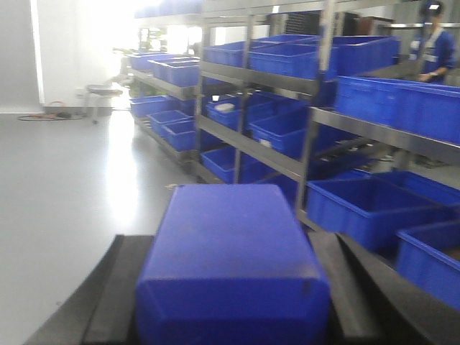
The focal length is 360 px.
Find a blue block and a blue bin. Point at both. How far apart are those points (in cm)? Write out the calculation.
Blue block: pixel (232, 274), depth ≈ 7.7 cm
Blue bin: pixel (424, 261), depth ≈ 106.8 cm
Offset across the image ≈ 64.6 cm
Depth offset = 106.8 − 7.7 = 99.1 cm
Distance = √(offset across the image² + depth offset²) = √(64.6² + 99.1²) = 118.3 cm
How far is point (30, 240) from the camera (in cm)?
202.5
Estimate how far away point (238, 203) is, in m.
0.111
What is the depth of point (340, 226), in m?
1.384
